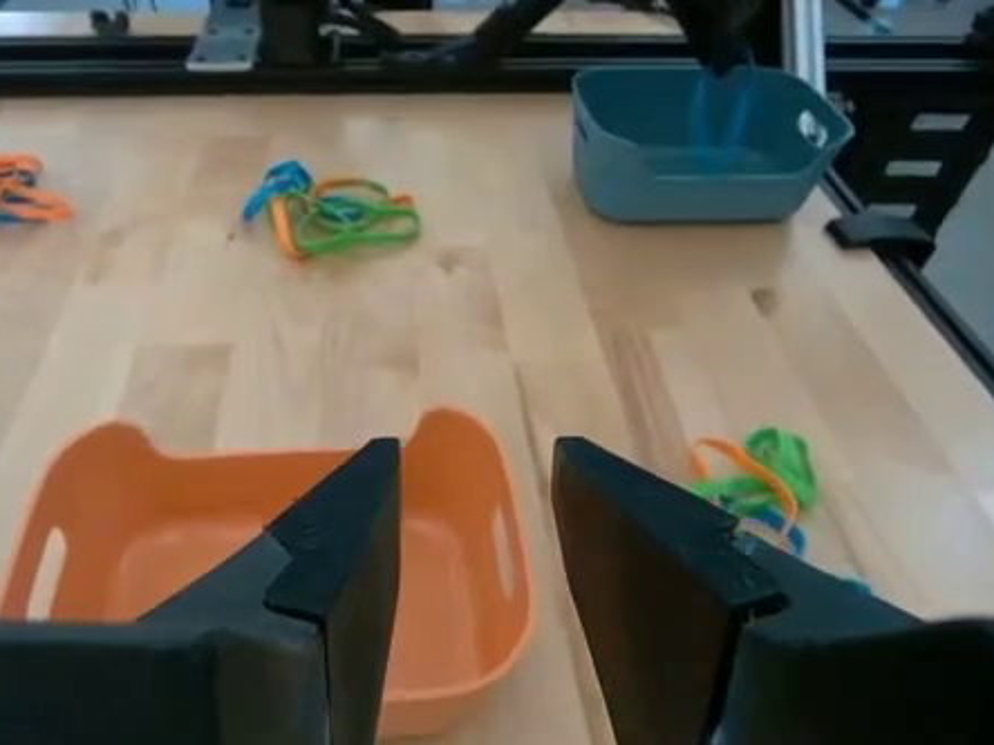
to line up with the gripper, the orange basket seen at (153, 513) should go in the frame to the right.
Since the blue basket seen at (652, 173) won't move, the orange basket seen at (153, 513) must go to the right in the image to meet it.
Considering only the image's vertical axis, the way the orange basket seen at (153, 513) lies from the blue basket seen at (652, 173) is down.
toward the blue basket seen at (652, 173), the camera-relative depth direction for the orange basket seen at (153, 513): farther
